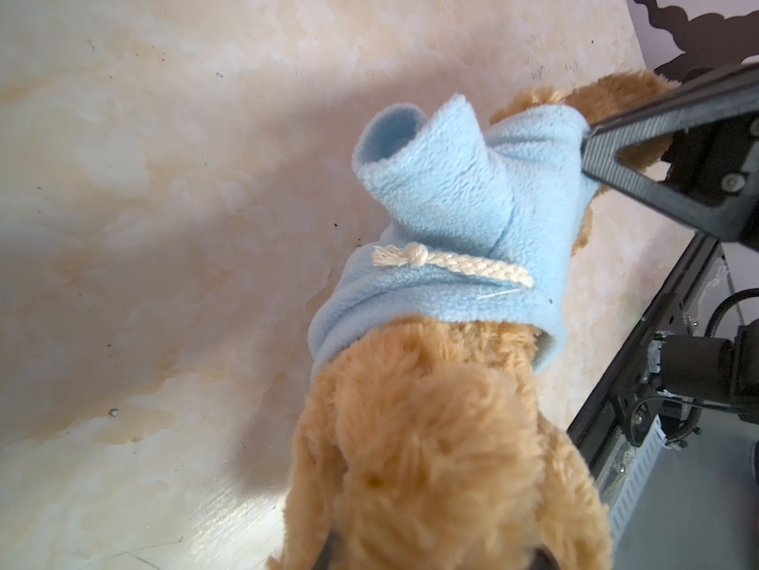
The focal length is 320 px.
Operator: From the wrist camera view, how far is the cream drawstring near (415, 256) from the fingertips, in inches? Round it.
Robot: about 2 inches
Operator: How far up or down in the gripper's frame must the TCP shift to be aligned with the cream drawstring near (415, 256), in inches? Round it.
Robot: up 2 inches
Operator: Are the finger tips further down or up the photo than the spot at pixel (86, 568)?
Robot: up
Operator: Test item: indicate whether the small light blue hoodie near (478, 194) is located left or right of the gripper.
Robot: right
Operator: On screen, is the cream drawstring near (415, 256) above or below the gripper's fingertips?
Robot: above
